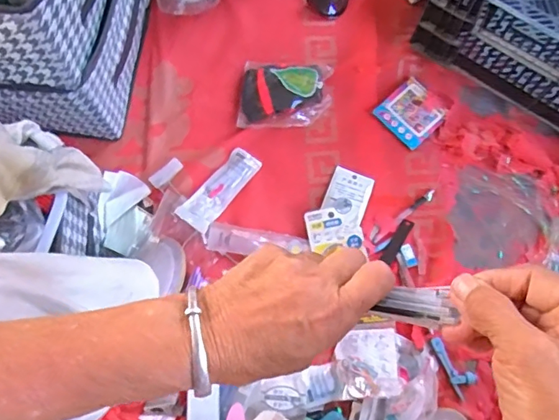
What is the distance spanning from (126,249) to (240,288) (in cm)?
47.7

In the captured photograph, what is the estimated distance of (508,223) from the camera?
76.3cm

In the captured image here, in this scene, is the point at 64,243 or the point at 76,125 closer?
the point at 64,243

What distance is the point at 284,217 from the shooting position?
77.5cm

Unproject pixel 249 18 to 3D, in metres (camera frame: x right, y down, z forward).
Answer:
(-0.052, -0.338, 0.876)

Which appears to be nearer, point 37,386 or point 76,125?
point 37,386

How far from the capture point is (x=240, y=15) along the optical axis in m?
0.879

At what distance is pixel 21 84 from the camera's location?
621mm

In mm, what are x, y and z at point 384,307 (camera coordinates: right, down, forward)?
(59, 55, 278)

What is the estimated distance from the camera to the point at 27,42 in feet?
1.742

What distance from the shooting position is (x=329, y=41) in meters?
0.865

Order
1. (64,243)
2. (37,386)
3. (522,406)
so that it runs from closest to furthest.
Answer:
(522,406) → (37,386) → (64,243)

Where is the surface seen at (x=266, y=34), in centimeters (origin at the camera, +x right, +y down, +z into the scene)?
(-2.3, -30.8, 86.9)

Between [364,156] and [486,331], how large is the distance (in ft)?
1.926

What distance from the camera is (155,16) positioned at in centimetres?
86.6

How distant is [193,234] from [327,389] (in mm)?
300

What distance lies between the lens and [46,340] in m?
0.252

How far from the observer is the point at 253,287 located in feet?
0.917

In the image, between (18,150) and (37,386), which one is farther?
(18,150)

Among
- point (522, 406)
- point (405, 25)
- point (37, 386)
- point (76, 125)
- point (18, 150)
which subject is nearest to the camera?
point (522, 406)

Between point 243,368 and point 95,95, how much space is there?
0.526 m

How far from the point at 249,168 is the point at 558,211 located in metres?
0.486

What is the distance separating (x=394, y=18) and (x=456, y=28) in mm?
157
